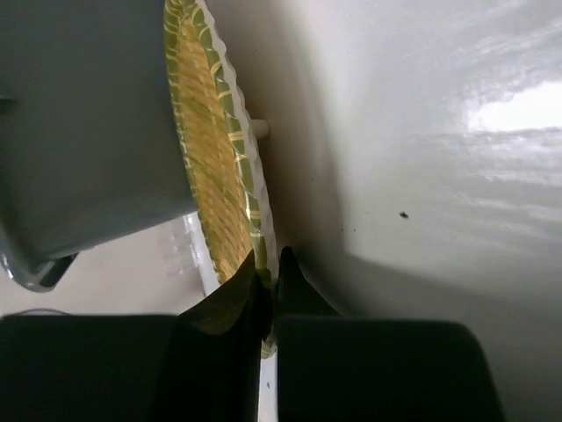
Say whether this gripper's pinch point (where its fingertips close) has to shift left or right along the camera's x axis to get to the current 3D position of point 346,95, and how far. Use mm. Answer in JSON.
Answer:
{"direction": "right", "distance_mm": 20}

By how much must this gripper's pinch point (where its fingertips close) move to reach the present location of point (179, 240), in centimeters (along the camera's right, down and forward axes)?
(-33.9, 8.2, 93.8)

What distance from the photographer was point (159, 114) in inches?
9.40

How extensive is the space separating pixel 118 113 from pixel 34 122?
47 millimetres

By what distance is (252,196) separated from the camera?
0.349 ft

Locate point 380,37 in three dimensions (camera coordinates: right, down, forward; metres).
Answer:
(0.019, -0.034, 0.069)

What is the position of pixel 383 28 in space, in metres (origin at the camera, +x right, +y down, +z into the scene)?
(0.019, -0.036, 0.068)

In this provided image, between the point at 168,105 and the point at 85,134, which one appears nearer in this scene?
the point at 85,134

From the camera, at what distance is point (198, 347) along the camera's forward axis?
45mm

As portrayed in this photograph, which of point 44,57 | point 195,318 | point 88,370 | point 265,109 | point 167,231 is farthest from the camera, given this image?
point 167,231

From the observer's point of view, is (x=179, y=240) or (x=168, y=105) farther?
(x=179, y=240)

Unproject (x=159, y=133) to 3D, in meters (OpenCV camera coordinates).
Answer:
(-0.091, -0.053, 0.240)

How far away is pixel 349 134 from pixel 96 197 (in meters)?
0.200

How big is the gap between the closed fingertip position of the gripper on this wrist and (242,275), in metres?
0.043

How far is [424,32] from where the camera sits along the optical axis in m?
0.059

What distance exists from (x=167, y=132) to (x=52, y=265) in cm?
12.0

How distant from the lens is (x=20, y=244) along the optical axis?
21.4 cm

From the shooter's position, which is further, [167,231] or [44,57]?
[167,231]

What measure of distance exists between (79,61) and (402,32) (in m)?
0.221

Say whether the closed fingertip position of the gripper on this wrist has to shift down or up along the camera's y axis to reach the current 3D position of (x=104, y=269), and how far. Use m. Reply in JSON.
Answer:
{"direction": "down", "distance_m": 0.163}

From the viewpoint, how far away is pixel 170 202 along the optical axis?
0.833ft

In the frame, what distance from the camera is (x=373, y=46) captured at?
71 millimetres

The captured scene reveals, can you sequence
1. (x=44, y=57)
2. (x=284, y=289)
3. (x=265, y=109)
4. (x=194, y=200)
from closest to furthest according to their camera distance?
(x=284, y=289) < (x=265, y=109) < (x=44, y=57) < (x=194, y=200)

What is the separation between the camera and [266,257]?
109 mm

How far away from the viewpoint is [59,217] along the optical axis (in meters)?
0.219

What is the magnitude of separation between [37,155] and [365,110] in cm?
21.5
